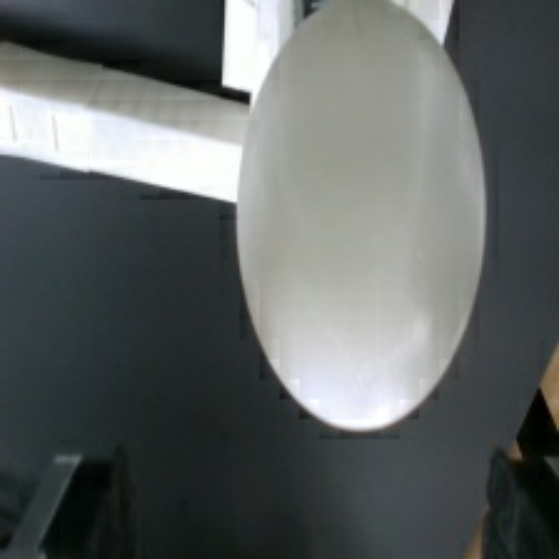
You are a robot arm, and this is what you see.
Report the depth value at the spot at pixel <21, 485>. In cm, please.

about 33.4 centimetres

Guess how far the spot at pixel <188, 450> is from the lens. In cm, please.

about 32.8 centimetres

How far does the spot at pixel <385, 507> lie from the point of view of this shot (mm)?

about 367 millimetres

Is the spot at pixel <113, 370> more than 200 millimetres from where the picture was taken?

yep

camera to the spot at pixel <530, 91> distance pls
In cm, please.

about 23.5 centimetres

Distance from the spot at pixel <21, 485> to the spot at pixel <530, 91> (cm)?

about 41.5 centimetres

